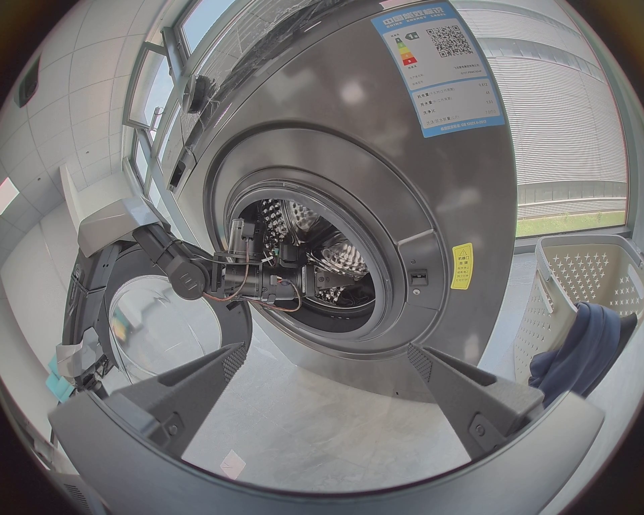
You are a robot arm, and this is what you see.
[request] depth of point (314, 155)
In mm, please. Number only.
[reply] 159
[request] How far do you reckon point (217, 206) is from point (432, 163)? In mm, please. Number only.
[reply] 333
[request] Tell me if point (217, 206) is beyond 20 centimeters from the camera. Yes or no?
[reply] Yes
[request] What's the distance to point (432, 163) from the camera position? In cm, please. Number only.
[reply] 11.2
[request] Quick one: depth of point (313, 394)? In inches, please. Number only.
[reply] 20.2
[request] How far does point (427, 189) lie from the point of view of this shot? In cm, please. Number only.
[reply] 12.5
